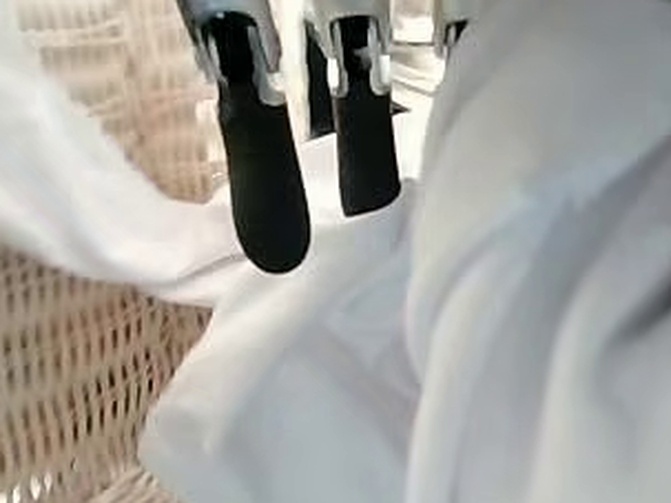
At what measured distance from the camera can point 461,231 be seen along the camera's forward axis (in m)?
0.081

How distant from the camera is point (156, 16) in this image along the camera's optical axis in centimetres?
25.8

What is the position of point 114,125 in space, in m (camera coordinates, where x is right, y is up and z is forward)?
(-0.080, 0.046, 0.260)

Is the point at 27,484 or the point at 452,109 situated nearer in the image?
the point at 452,109

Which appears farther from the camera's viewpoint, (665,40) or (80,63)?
(80,63)

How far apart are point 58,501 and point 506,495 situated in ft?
0.765

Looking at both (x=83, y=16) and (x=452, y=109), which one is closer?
(x=452, y=109)

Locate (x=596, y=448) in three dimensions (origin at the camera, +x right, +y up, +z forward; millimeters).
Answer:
(26, -19, 66)

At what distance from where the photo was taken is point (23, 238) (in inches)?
9.43

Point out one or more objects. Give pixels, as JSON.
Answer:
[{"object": "white cloth", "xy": [621, 377]}]

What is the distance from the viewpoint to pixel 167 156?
266 millimetres

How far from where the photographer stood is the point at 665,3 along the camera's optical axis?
0.069 m

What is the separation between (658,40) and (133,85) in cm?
22.1

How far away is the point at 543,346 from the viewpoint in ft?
0.244

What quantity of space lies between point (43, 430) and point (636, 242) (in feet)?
0.780

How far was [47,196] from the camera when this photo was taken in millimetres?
240

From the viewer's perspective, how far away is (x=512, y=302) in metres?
0.075
